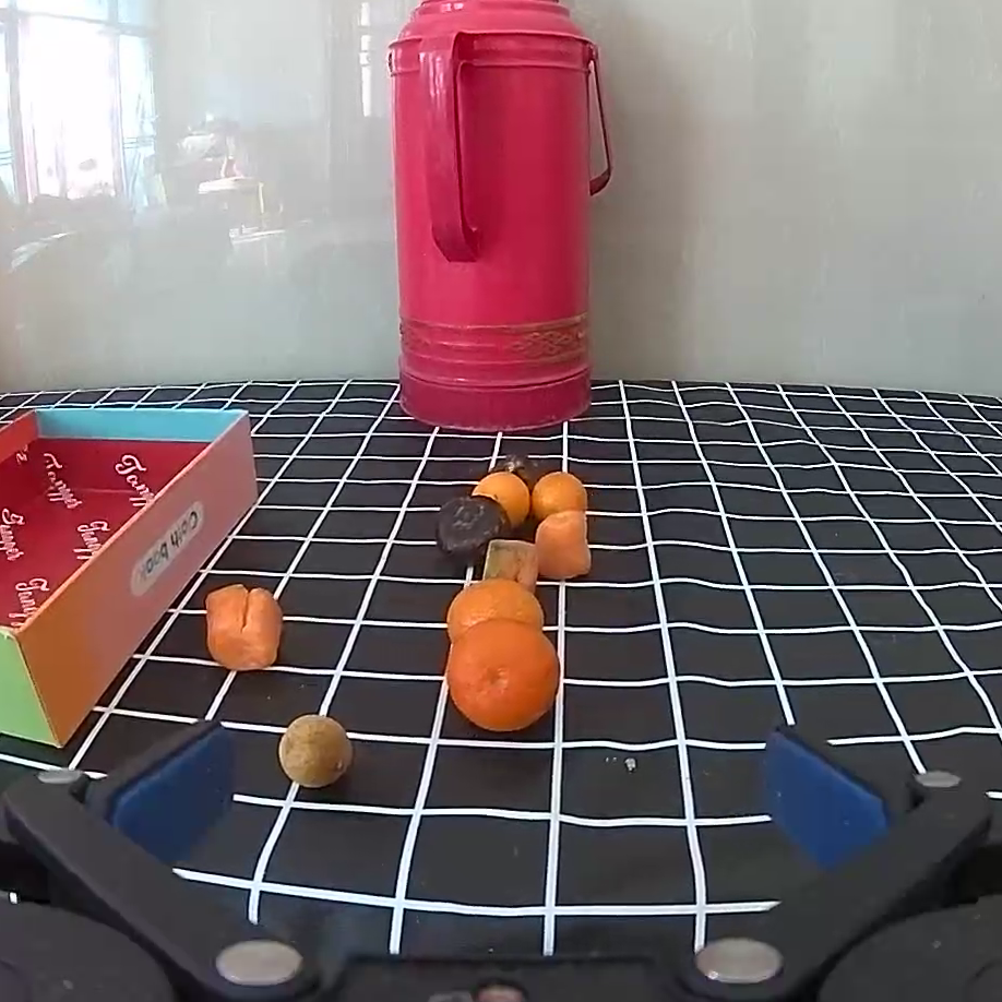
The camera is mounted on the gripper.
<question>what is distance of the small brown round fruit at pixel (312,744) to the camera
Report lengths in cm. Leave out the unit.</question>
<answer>25.7</answer>
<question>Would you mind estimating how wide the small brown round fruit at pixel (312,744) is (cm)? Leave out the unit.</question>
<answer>2.5</answer>
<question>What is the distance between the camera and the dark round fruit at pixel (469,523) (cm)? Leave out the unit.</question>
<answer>39.7</answer>
